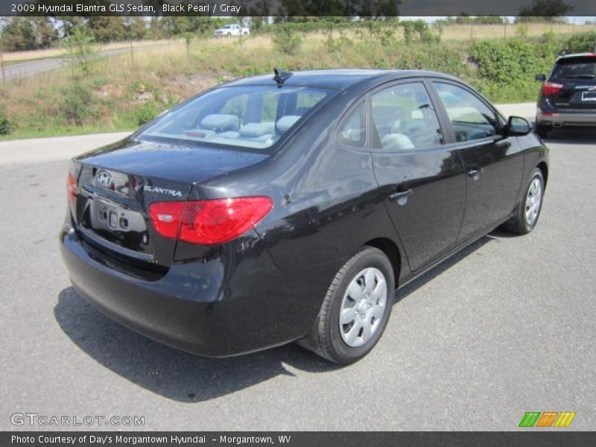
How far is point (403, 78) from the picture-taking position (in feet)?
11.4

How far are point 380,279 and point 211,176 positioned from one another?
1224 millimetres

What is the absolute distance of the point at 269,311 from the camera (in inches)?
98.2

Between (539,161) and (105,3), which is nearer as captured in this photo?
(539,161)

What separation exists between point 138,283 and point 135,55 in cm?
2364

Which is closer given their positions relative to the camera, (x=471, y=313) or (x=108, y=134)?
(x=471, y=313)

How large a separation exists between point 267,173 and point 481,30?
35.9 meters

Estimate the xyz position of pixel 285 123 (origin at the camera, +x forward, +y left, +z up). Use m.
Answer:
(2.95, 0.07, 0.57)

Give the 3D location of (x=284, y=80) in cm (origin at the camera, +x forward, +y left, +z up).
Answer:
(350, 9, 96)

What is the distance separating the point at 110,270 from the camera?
106 inches

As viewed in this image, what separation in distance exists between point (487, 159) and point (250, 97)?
1.89 metres

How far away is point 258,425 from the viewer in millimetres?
2512

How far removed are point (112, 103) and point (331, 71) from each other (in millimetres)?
17659

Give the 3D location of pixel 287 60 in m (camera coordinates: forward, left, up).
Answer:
(25.80, 0.50, 8.09)

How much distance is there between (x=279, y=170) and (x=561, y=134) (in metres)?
11.5

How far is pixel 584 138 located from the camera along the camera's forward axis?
11.3 metres

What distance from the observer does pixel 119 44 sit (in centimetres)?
3272

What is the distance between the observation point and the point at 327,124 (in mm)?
2824

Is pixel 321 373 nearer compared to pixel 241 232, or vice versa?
pixel 241 232

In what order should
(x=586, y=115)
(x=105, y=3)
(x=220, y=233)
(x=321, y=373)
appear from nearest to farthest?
(x=220, y=233)
(x=321, y=373)
(x=586, y=115)
(x=105, y=3)

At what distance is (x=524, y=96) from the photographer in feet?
71.3

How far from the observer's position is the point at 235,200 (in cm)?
237

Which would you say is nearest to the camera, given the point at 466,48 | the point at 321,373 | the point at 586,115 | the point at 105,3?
the point at 321,373
